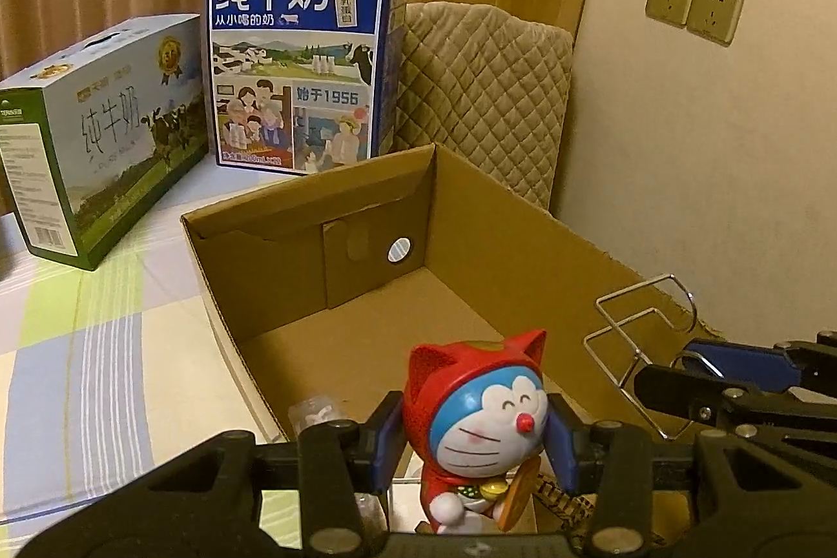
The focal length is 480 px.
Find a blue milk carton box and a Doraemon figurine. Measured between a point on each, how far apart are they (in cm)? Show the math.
Blue milk carton box: at (304, 33), depth ≈ 45.1 cm
Doraemon figurine: at (473, 398), depth ≈ 12.7 cm
Offset in the image plane ≈ 35.7 cm
Depth offset = 45.1 - 12.7 = 32.4 cm
Straight-line distance = √(offset in the image plane² + depth offset²) = √(35.7² + 32.4²) = 48.2 cm
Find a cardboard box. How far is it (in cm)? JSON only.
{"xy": [96, 129], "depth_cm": 34.5}
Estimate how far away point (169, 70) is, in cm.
44.0
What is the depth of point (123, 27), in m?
0.406
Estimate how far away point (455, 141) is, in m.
0.733
